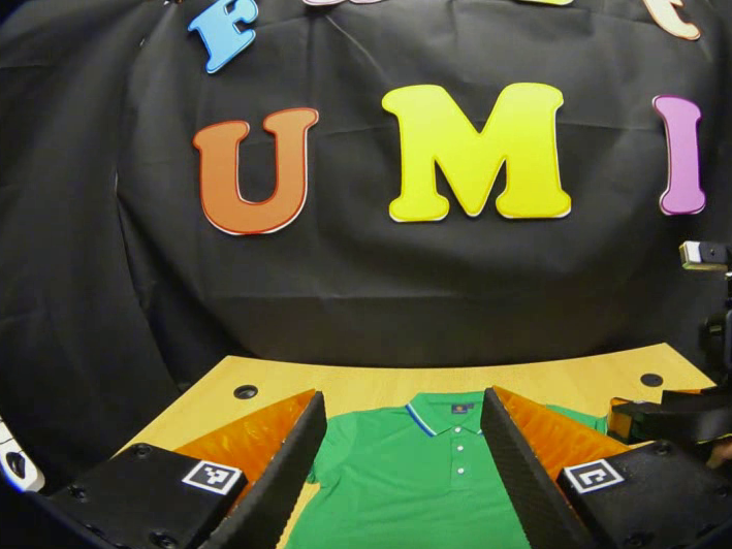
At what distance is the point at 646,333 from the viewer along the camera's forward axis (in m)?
0.518

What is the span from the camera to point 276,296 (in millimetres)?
672

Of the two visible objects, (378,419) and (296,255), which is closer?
(378,419)

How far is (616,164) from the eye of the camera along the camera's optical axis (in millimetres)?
466

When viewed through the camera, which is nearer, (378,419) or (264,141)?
(378,419)

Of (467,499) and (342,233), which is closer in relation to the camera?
(467,499)

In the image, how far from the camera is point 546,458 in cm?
7.8

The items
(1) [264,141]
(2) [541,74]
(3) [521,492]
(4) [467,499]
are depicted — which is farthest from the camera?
(1) [264,141]

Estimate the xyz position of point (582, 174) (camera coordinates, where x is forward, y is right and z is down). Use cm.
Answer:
(48.8, 39.5, -21.0)

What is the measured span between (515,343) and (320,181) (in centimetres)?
53.1

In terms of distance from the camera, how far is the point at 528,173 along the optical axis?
51.3 cm

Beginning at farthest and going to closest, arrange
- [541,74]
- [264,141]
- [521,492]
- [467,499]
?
[264,141]
[541,74]
[467,499]
[521,492]

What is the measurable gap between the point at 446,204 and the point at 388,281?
0.635ft

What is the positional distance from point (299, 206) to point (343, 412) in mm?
440

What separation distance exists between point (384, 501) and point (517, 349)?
0.430m

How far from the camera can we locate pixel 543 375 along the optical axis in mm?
548

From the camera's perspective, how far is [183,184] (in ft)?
2.200

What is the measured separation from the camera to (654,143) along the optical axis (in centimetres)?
42.9

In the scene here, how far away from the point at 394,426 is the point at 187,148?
31.55 inches

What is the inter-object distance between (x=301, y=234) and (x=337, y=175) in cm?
14.6

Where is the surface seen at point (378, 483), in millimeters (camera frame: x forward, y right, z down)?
(366, 5, 323)

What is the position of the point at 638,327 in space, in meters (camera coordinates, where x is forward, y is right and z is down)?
(0.523, 0.577, 0.140)

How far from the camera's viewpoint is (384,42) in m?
0.527
